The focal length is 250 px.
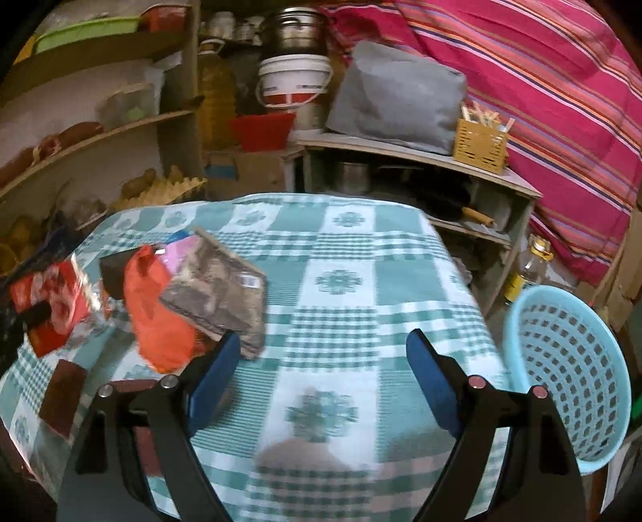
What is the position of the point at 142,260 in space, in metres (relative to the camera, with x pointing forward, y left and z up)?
(0.194, 0.175, 0.003)

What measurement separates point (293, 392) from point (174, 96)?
945mm

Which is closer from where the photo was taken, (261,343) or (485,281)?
(261,343)

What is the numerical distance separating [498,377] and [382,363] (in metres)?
0.11

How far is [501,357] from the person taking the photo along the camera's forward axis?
0.17m

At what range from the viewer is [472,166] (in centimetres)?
58.0

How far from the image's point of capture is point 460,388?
0.219 ft

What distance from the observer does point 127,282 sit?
18.3 centimetres

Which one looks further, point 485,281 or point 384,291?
point 485,281

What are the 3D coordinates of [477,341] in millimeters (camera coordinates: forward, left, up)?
(191, -146, -73)

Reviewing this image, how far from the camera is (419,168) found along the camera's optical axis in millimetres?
783

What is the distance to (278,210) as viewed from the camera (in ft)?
1.35

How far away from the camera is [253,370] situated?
0.598 feet

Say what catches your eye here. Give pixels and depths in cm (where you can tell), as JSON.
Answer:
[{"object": "grey cushion", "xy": [397, 100], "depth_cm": 61.7}, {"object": "orange bag", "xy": [157, 313], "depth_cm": 17.8}, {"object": "metal pot", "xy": [295, 31]}, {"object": "light blue perforated basket", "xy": [569, 378]}, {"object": "pink striped cloth", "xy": [541, 100]}, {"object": "white bucket", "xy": [295, 82], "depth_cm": 74.6}]

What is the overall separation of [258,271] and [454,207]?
2.098ft

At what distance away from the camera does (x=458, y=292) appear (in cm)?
24.9

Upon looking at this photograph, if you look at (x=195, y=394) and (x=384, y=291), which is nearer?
(x=195, y=394)

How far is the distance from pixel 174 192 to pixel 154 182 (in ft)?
0.68
